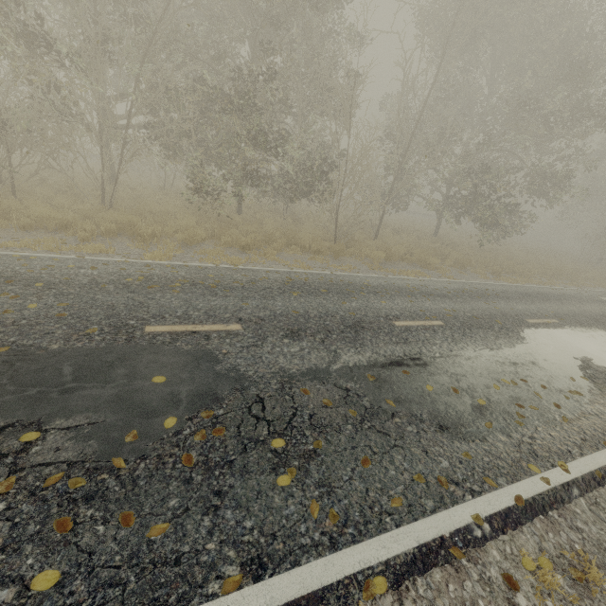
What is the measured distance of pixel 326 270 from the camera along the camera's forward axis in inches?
416

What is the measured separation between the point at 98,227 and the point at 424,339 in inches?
427

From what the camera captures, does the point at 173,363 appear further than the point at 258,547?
Yes

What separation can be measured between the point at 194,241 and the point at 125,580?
30.0 ft

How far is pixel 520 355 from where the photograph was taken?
21.7ft

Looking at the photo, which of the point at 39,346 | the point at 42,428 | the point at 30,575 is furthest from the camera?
the point at 39,346

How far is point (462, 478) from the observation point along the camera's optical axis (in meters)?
3.46

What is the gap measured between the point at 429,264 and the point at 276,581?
14.4m

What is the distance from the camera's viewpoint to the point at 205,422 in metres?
3.39

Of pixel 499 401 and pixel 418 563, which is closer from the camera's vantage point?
pixel 418 563

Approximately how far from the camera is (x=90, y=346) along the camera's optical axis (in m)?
4.12

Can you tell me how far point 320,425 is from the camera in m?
3.70

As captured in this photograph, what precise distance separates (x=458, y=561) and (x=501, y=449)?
1.76 m

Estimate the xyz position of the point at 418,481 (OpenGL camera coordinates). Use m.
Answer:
(1.25, -1.95, -3.30)

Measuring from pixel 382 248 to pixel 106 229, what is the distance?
11288 millimetres

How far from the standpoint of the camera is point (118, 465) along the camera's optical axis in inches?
109

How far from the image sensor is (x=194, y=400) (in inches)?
143

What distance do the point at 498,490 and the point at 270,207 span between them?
716 inches

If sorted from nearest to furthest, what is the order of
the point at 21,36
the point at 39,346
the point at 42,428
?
the point at 42,428 → the point at 39,346 → the point at 21,36

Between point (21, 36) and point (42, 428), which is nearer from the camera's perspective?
point (42, 428)

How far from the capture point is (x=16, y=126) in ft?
32.3

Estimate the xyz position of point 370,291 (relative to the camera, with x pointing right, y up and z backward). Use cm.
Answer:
(195, 34, -871)

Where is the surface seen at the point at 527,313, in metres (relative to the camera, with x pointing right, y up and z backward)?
(7.11, -0.34, -9.59)
